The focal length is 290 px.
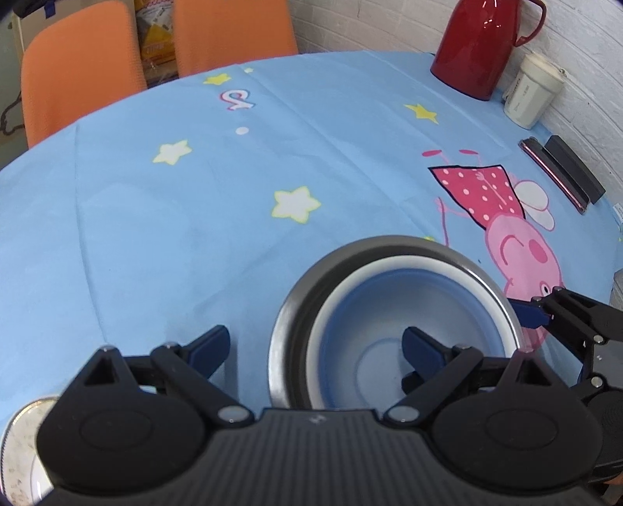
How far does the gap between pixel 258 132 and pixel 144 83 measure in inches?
22.33

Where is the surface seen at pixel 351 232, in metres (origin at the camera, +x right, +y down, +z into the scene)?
(0.022, -0.020, 0.214)

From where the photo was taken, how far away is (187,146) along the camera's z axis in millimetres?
243

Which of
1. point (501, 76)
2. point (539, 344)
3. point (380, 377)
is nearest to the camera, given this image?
point (380, 377)

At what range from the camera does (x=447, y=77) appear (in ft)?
1.402

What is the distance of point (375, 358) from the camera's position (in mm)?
165

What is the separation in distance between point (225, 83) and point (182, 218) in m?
0.232

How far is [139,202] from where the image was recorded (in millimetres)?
201

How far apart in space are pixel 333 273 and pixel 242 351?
0.233 feet

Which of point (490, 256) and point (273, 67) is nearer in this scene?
point (490, 256)

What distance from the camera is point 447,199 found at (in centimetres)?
25.3

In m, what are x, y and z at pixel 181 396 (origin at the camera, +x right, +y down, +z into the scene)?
(-0.039, 0.039, 0.068)

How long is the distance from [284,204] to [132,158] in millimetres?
166

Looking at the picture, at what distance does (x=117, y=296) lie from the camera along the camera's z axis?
159mm

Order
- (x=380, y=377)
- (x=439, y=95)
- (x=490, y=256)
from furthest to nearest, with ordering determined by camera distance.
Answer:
(x=439, y=95) → (x=490, y=256) → (x=380, y=377)

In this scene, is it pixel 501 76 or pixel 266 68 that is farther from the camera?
pixel 501 76

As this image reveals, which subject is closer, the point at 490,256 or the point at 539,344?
the point at 539,344

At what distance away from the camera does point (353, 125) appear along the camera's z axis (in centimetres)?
29.3

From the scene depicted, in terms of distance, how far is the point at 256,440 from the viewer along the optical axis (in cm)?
5.1

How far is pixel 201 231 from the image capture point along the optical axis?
19.6cm

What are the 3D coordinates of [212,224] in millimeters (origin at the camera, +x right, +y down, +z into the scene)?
(-79, -26, 201)

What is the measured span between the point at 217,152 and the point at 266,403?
21.2cm

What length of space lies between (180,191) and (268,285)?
0.112 meters
